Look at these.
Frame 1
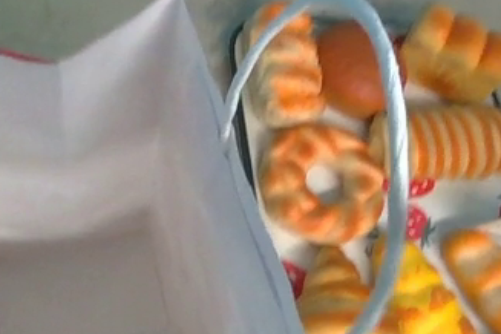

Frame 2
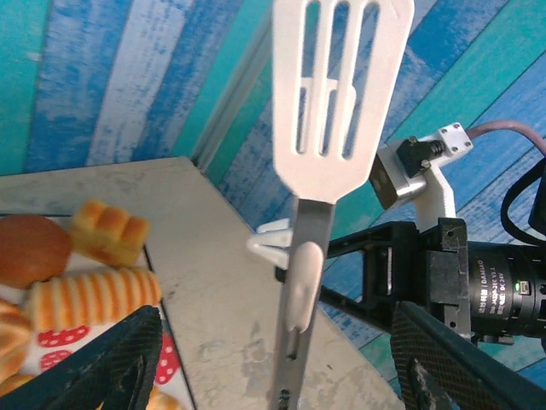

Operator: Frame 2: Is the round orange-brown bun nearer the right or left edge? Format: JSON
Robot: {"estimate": "left"}
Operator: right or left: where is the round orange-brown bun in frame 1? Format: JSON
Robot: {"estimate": "right"}
